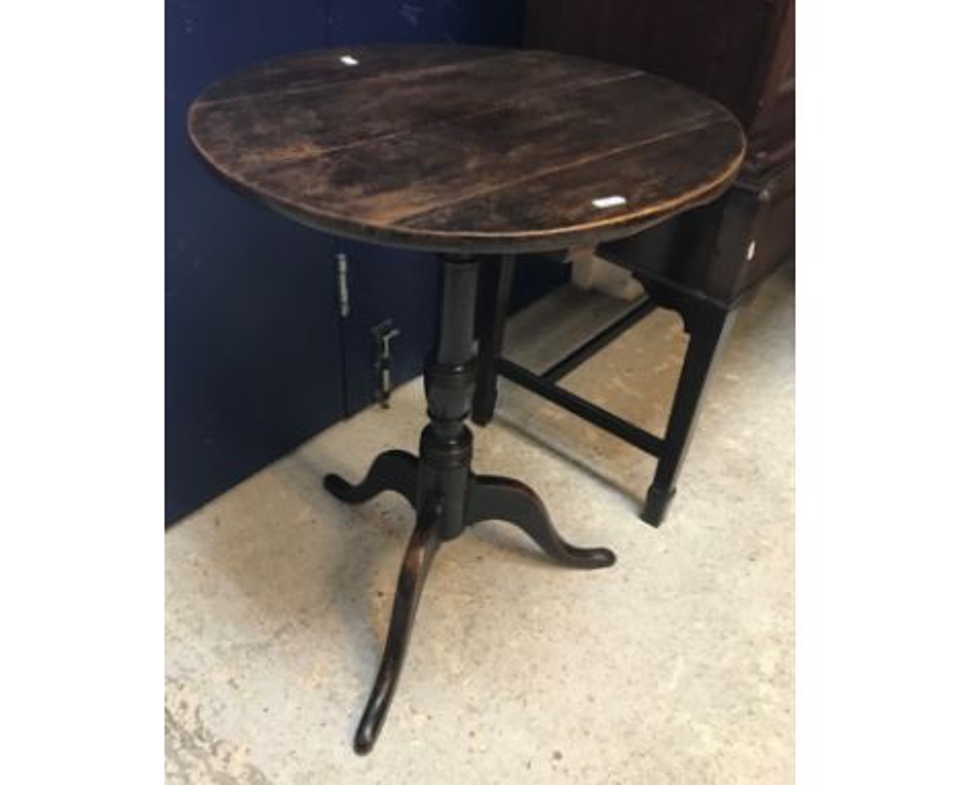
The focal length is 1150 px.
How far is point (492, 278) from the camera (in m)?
1.877
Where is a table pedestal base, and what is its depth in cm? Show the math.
Position in the image: (445, 488)
Endpoints: (366, 751), (473, 262)
Apparent size = √((473 − 366)² + (751 − 262)²) = 501 px
Physical size ≈ 67.5 cm
Depth = focal length × physical size / apparent size = 1150 × 67.5 / 501 = 154.9 cm
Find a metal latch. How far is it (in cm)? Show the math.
Position in the image: (383, 358)
Endpoints: (383, 407), (385, 319)
Apparent size = √((385 − 383)² + (407 − 319)²) = 88 px
Physical size ≈ 14.9 cm
Depth = focal length × physical size / apparent size = 1150 × 14.9 / 88 = 194.7 cm
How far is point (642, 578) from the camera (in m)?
1.730
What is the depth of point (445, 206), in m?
1.145
